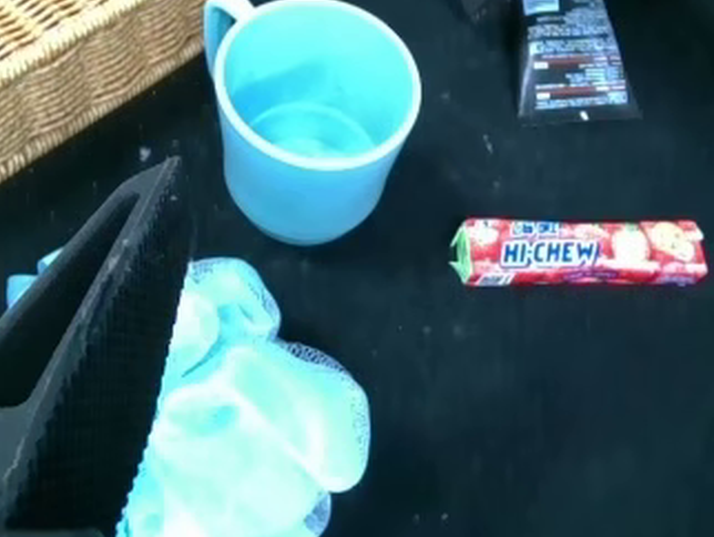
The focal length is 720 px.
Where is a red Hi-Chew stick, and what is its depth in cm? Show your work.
Position in the image: (508, 254)
Edge pixels: (455, 252), (704, 252)
Apparent size = 704 - 455 = 249 px
True size ≈ 12.9 cm
Depth = focal length · true size / apparent size = 720 · 12.9 / 249 = 37.3 cm
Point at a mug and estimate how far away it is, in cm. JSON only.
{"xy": [315, 80], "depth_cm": 32.7}
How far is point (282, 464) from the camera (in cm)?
21.8
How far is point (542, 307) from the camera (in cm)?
35.0
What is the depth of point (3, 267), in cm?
31.1
